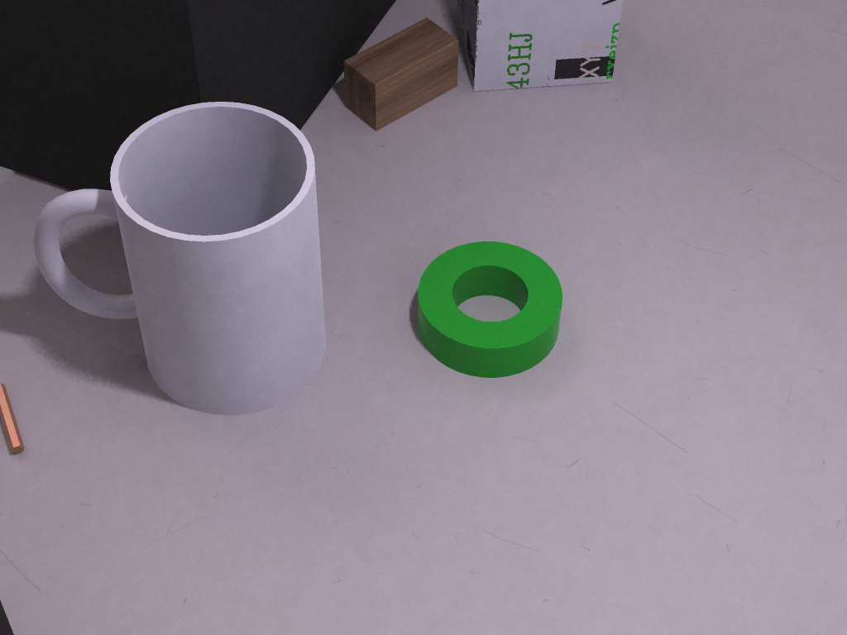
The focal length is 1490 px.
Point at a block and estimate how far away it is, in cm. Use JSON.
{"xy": [401, 74], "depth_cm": 70.7}
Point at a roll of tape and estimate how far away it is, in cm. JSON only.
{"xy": [482, 338], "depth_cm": 61.0}
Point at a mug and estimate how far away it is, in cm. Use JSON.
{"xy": [213, 290], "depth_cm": 54.9}
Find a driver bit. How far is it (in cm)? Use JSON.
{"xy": [10, 422], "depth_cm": 59.7}
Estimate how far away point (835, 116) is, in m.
0.731
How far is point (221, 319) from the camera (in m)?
0.562
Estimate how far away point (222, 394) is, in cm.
59.6
